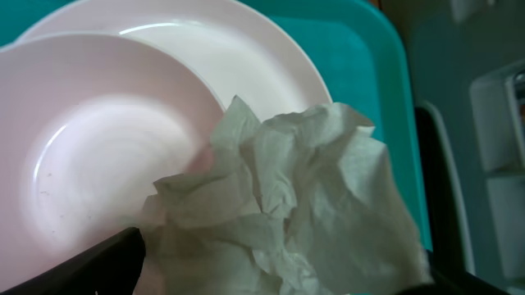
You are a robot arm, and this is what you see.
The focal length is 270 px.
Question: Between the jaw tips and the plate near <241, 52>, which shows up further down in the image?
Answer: The jaw tips are further down in the image.

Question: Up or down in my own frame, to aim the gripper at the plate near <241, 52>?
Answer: In the gripper frame, pointing straight at the plate near <241, 52> requires the gripper to move up.

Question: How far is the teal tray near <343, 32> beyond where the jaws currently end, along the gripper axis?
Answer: About 140mm along the axis.

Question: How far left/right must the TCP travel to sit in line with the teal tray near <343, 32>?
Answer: Something like 59mm to the right.

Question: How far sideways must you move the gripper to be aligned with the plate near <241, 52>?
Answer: Probably 12mm to the left.

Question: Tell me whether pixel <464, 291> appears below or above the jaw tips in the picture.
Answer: In the picture, pixel <464, 291> is below the jaw tips.

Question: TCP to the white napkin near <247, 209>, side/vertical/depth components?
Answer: It's 4mm to the left, 20mm up and 6mm back.

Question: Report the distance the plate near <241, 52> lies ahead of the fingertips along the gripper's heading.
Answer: 99mm or so.

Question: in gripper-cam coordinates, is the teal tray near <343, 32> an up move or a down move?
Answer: It has to go up to point at the teal tray near <343, 32>.

